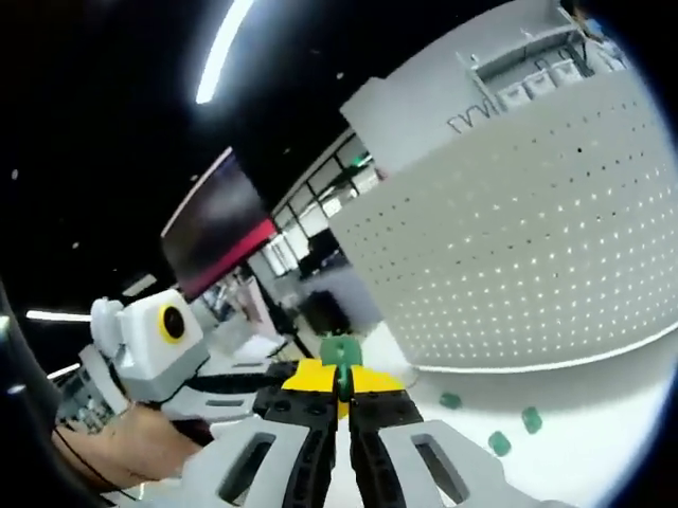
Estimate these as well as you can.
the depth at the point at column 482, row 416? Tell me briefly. Close to 23.6 centimetres.
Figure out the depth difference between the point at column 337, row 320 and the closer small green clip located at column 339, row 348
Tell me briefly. Something like 253.7 centimetres.
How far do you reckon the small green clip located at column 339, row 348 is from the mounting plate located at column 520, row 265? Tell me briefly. That's roughly 24.0 centimetres.
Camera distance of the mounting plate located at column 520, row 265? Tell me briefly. About 21.2 centimetres from the camera.
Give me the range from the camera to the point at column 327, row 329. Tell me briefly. 267.8 centimetres or so.
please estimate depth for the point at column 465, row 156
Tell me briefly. Looks like 20.2 centimetres.
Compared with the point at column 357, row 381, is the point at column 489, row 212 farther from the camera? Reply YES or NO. YES
